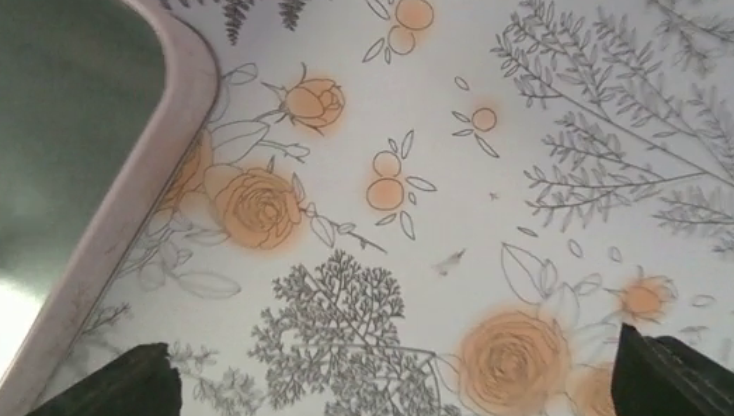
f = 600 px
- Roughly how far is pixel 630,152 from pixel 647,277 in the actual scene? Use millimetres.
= 46
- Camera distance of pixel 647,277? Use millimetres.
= 217
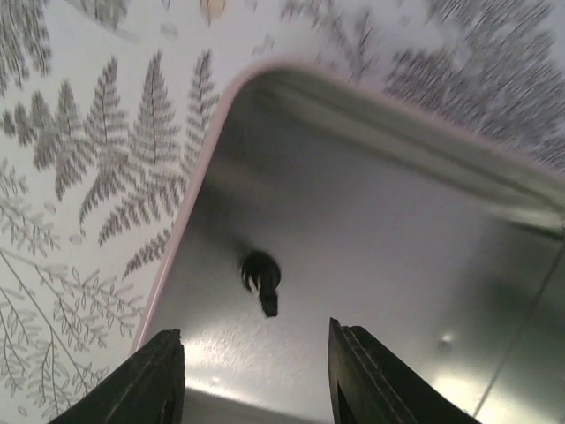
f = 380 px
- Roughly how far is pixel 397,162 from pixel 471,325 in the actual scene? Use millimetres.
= 97
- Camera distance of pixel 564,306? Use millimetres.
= 212
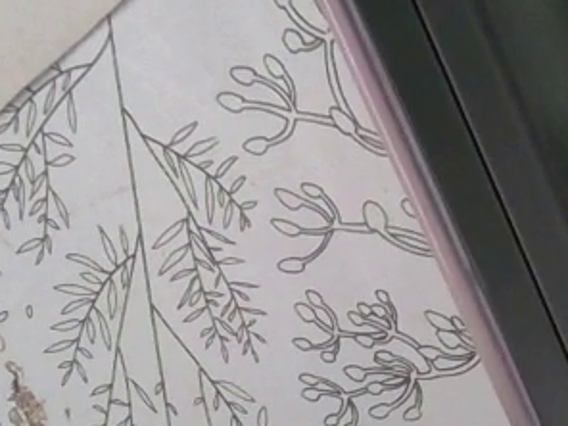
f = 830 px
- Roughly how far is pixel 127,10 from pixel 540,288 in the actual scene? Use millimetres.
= 91
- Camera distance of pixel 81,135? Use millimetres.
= 170
